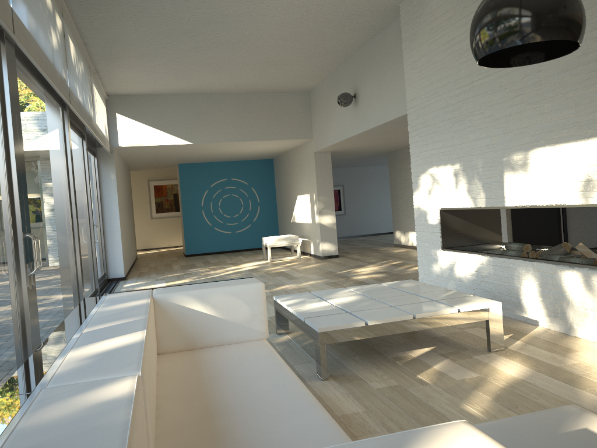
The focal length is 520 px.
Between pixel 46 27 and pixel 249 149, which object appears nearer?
pixel 46 27

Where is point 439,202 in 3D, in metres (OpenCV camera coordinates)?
(1.36, -0.15, 5.00)

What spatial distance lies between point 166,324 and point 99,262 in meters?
6.10

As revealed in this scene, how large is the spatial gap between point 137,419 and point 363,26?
5.83m

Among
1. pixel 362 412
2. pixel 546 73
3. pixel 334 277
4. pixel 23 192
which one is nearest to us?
pixel 362 412

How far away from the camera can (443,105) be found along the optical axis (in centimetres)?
478

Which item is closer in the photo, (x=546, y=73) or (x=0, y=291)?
(x=0, y=291)

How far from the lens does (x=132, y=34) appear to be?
18.9 ft

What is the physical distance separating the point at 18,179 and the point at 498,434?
2690mm

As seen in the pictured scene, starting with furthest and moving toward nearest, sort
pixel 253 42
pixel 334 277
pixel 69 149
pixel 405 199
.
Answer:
pixel 405 199 → pixel 334 277 → pixel 253 42 → pixel 69 149

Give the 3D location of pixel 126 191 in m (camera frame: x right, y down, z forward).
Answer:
(-3.61, -0.55, 10.84)

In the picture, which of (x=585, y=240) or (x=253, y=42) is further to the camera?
(x=585, y=240)

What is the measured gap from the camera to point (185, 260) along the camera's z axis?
37.2 feet

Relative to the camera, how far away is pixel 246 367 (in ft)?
6.95

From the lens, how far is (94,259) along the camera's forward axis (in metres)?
6.51

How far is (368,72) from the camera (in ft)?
22.2

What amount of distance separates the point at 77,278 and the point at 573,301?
4047 mm

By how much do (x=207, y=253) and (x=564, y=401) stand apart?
1042cm

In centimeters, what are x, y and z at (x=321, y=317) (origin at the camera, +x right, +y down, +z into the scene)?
(14, 63, 325)

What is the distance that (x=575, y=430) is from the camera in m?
1.36

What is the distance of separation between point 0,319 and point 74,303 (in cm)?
208

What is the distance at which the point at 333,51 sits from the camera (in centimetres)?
696

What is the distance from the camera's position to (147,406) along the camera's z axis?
4.11ft
